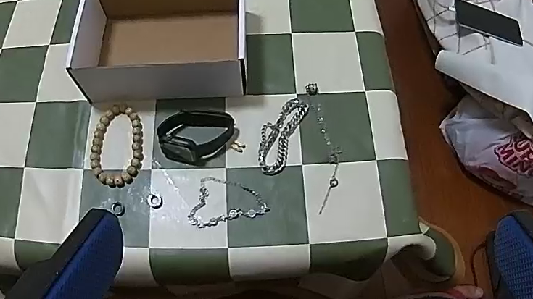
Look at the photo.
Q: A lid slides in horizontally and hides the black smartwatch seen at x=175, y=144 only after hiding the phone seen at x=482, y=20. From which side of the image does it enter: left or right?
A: right
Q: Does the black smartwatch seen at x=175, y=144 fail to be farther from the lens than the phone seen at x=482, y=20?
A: yes
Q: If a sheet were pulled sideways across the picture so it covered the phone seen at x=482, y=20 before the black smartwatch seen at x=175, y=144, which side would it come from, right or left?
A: right
